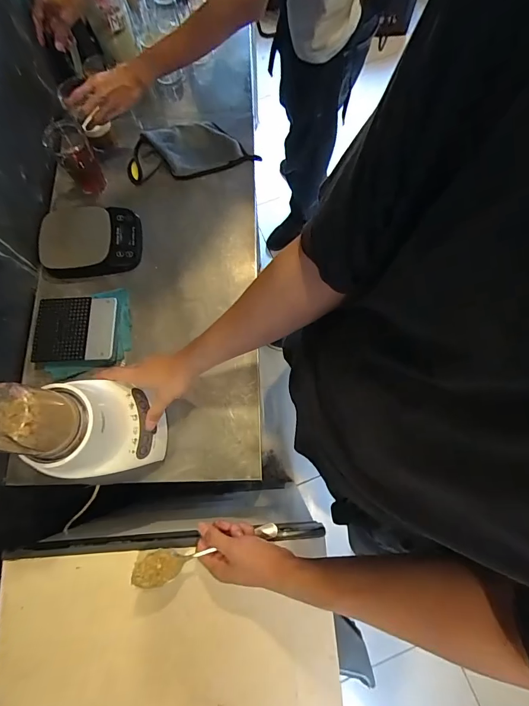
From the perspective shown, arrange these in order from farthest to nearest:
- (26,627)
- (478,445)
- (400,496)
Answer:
(26,627) → (400,496) → (478,445)

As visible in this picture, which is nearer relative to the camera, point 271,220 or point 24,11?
point 24,11

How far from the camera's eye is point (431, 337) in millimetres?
240

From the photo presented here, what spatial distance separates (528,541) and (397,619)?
0.210 metres

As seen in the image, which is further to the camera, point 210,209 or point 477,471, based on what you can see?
point 210,209

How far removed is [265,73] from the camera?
1.706 m

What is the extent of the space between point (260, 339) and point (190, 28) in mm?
563

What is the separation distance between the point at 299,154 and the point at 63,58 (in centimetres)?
63.9

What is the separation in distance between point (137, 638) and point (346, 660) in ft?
0.969

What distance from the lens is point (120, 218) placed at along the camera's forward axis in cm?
76.6

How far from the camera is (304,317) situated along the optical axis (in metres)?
0.426

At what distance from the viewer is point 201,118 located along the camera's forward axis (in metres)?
0.843

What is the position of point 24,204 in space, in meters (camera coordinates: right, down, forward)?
(-0.472, -0.291, 0.720)

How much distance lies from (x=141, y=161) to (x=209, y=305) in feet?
1.248

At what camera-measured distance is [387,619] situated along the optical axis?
362 millimetres

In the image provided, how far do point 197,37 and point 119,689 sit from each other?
3.323ft

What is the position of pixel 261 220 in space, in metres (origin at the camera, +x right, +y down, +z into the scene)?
(-0.015, -0.590, 1.627)

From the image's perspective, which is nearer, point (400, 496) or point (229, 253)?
point (400, 496)

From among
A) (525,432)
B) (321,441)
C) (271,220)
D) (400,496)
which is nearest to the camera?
(525,432)

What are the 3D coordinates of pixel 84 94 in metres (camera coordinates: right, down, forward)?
(-0.345, -0.496, 0.700)

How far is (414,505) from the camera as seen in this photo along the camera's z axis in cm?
29.4

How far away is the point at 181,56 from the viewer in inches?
25.73

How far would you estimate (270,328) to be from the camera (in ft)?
1.471
